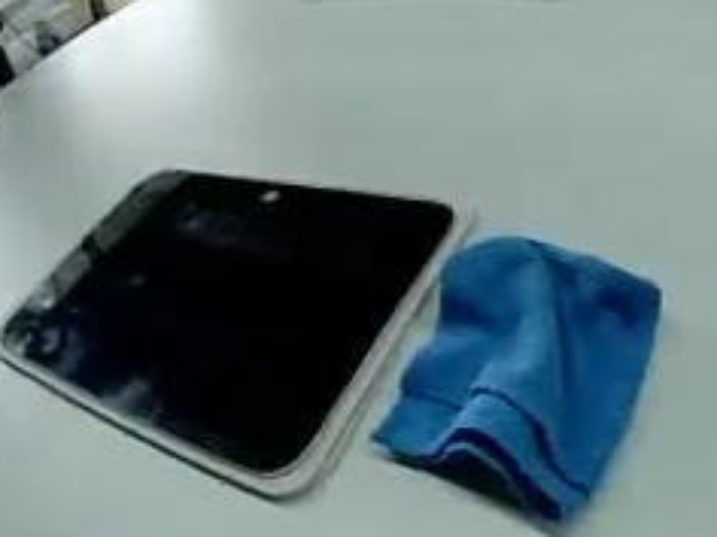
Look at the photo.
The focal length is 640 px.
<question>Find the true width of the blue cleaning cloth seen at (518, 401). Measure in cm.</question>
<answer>7.8 centimeters</answer>
